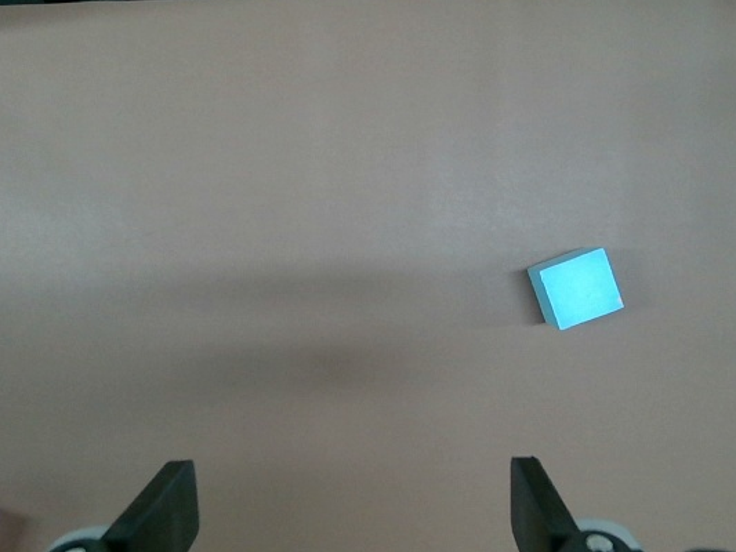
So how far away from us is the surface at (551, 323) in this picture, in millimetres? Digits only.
509
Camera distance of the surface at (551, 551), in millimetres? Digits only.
112
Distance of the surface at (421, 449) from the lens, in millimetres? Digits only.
555
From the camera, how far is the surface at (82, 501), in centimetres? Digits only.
59.3
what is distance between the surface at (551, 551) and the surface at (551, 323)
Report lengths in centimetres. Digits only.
42.0
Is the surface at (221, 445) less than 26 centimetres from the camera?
no
